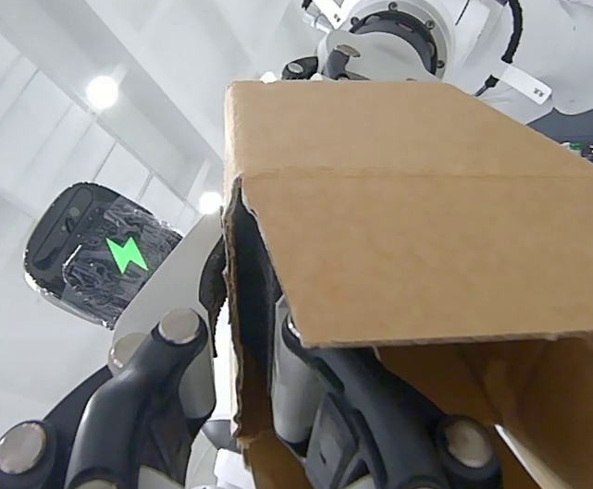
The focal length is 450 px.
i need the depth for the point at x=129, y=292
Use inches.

About 20.0 in

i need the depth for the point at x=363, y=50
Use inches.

About 9.2 in

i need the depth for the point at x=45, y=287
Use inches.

About 19.6 in

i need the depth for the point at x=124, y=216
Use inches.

About 20.9 in

